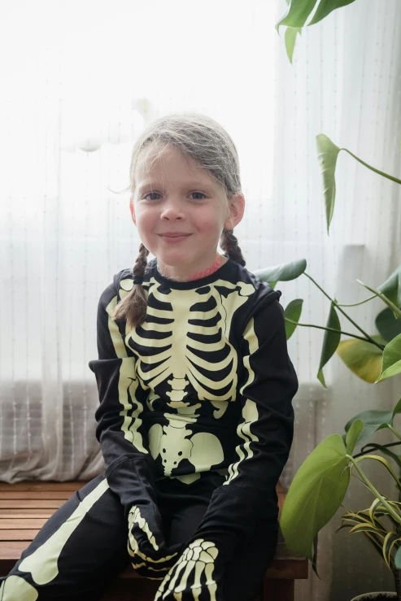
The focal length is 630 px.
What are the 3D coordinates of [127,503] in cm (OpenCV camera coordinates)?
(-12, 34, 106)

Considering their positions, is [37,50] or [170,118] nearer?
[170,118]

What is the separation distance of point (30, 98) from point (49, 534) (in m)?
0.94

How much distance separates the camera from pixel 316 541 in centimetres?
122

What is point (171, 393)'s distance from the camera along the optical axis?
1189 mm

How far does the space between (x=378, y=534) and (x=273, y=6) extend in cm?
114

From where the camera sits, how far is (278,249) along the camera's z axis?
149 centimetres

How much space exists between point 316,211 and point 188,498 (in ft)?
2.40

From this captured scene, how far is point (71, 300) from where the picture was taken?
1.50 m

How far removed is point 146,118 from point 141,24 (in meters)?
0.21

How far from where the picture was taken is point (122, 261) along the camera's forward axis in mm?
1495

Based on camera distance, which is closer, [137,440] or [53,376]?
[137,440]

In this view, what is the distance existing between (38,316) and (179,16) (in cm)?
77

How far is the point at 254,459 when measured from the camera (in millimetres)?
1068

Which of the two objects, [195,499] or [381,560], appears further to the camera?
[381,560]

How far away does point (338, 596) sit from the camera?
5.13 feet

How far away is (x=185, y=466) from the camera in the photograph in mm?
1146

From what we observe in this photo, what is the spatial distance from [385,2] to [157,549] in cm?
124

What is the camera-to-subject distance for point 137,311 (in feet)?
3.97

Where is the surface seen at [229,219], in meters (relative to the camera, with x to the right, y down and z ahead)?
(0.06, -0.16, 1.22)

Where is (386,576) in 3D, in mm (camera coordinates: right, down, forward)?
(460, 680, 1553)
